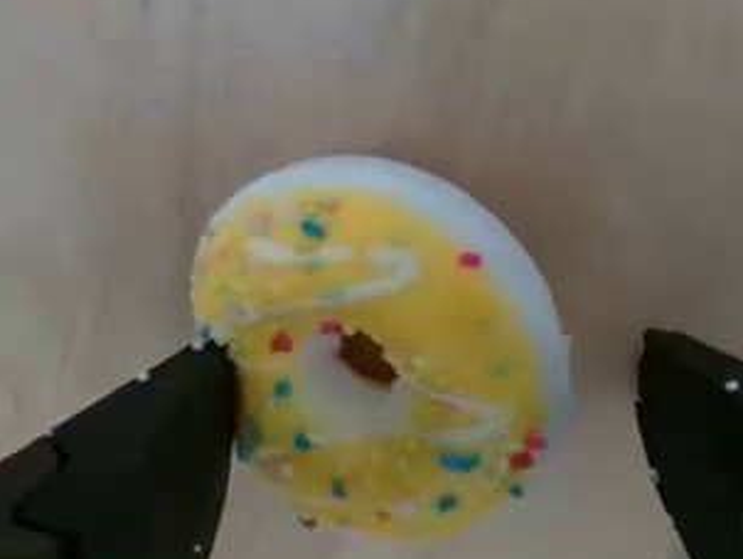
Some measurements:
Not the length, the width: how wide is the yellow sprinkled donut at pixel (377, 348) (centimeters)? 3.8 cm
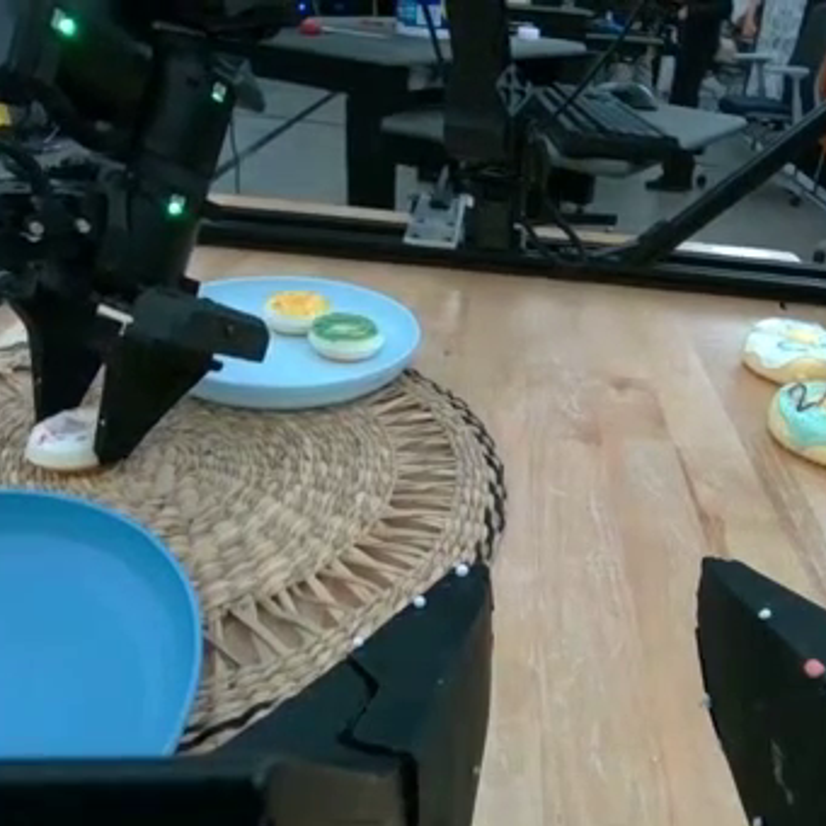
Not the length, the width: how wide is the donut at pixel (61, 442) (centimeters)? 3.1 cm
